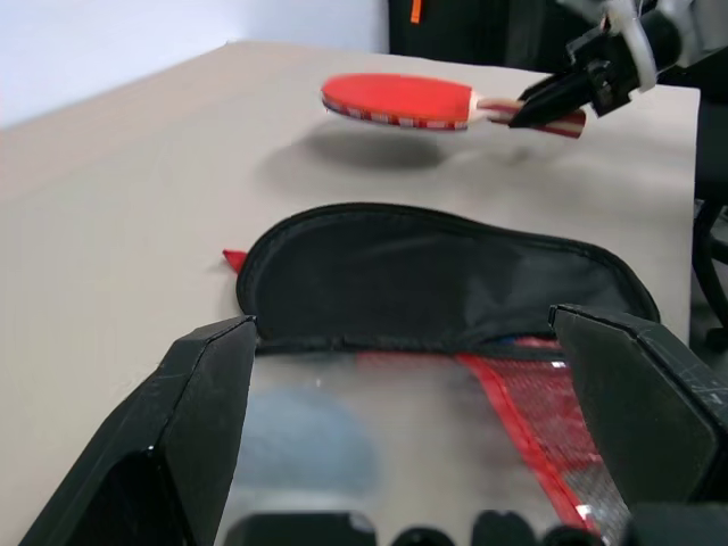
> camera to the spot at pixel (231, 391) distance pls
0.086 m
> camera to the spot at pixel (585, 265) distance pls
0.302 m
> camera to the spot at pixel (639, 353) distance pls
0.073 m
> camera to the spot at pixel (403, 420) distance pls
0.225 m
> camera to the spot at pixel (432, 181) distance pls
0.405 m
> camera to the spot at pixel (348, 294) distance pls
0.287 m
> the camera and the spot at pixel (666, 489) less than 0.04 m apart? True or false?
False
